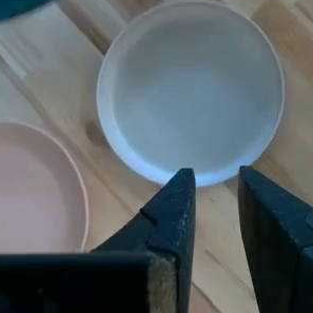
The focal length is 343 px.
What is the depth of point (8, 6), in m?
0.266
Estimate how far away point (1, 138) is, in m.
0.375
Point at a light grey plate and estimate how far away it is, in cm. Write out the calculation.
Position in the image: (191, 92)
Opposite edges: (96, 92), (285, 92)
Apparent size = 285 − 96 = 189 px
Actual size ≈ 19.6 cm
Distance = focal length × actual size / apparent size = 343 × 19.6 / 189 = 35.6 cm
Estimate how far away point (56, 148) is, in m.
0.354
